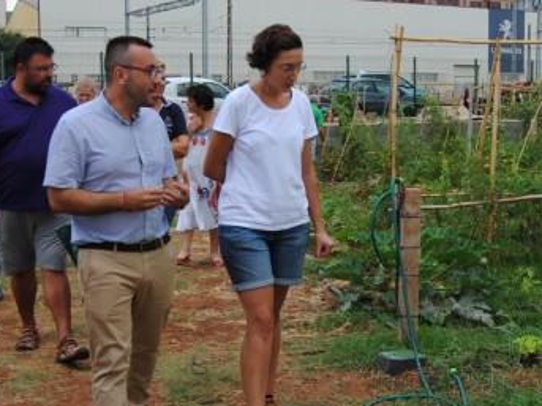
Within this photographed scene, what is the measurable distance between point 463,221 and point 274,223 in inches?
127

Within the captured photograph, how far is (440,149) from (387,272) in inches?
285

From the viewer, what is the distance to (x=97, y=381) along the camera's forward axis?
11.3 ft

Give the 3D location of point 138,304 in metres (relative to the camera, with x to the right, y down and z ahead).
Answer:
(-0.52, 0.40, 3.69)

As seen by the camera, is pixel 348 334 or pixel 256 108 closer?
pixel 256 108

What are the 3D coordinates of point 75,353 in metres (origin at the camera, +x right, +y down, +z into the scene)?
(-1.04, 0.80, 4.99)

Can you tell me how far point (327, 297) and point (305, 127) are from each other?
2.63m

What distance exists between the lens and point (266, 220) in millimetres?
3710

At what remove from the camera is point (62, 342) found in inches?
198

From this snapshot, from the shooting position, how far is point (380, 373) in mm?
4797

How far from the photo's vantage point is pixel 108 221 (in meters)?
3.53

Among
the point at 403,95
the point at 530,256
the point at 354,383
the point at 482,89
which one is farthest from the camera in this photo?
the point at 403,95

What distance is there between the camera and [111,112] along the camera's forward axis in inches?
141

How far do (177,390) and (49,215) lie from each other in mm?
1192

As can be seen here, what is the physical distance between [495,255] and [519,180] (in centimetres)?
57

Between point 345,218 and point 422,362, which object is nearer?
point 422,362

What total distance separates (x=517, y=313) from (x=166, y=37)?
48.7 m

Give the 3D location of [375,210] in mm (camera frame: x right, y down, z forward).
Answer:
(531, 41, 4843)

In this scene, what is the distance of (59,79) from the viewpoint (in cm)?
3764

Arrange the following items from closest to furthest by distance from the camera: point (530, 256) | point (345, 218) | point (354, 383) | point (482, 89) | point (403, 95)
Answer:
point (354, 383) < point (530, 256) < point (345, 218) < point (482, 89) < point (403, 95)

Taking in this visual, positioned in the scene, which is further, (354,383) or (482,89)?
(482,89)

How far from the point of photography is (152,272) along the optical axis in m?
3.62

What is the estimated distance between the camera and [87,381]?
187 inches
